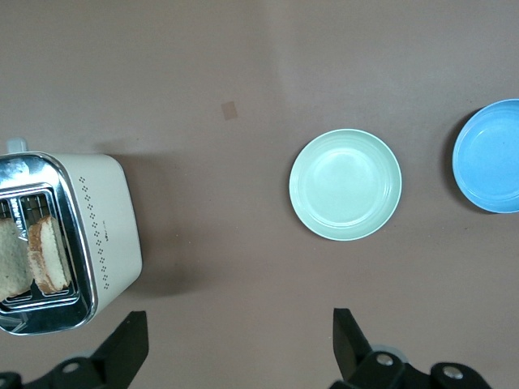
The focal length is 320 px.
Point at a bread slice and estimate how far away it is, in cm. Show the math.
Pixel: (47, 257)
Opposite edges: (38, 221), (55, 291)
Apparent size = sqrt((55 - 38)^2 + (291 - 221)^2) = 72 px
Physical size ≈ 9.7 cm
Distance from the camera = focal length * physical size / apparent size = 320 * 9.7 / 72 = 43.1 cm
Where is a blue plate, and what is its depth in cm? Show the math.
Pixel: (485, 156)
Opposite edges: (485, 107), (485, 209)
Apparent size = 209 - 107 = 102 px
Physical size ≈ 17.9 cm
Distance from the camera = focal length * physical size / apparent size = 320 * 17.9 / 102 = 56.2 cm
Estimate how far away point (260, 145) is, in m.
0.570
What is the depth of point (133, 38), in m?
0.551
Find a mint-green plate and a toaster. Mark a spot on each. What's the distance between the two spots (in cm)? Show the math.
Mint-green plate: pixel (345, 185), depth ≈ 56.9 cm
Toaster: pixel (79, 190), depth ≈ 43.0 cm
Offset in the image plane ≈ 40.1 cm
Depth offset = 56.9 - 43.0 = 13.9 cm
Distance = sqrt(offset in the image plane^2 + depth offset^2) = sqrt(40.1^2 + 13.9^2) = 42.4 cm
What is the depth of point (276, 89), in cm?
55.7
